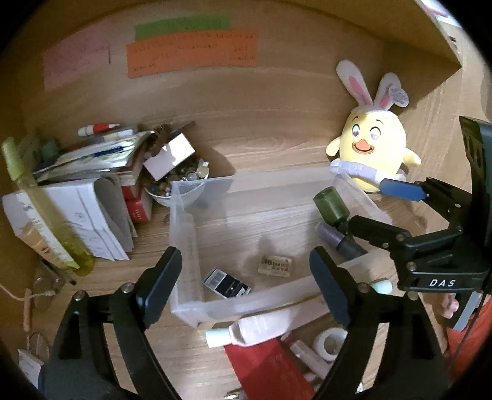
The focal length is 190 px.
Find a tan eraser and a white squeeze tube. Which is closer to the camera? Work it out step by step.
Tan eraser: pixel (275, 265), depth ≈ 21.9 cm
White squeeze tube: pixel (255, 327), depth ≈ 16.4 cm
Comparison: 16.4 < 21.9
Answer: white squeeze tube
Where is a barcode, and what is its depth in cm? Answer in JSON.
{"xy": [226, 282], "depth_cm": 20.3}
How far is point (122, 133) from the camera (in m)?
0.22
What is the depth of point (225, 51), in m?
0.23
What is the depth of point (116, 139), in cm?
19.2
